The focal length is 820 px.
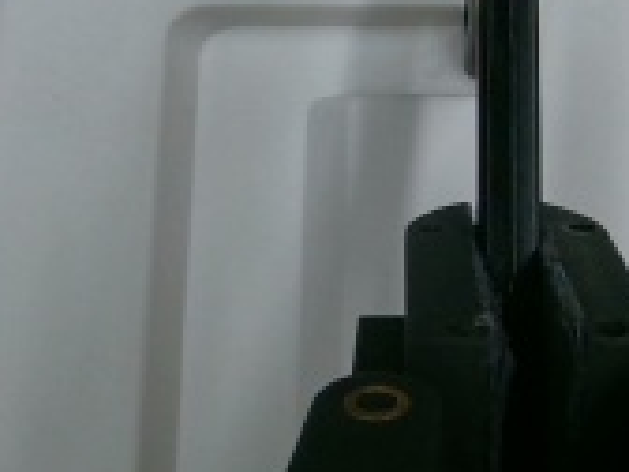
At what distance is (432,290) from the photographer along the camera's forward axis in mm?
87

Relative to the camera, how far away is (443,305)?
3.30 inches

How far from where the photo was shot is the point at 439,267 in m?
0.09

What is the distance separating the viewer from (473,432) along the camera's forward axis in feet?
0.26

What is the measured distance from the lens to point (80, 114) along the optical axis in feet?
0.56

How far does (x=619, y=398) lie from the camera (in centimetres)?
7.5

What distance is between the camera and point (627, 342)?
0.07 metres

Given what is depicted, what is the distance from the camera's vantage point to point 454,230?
0.11 meters
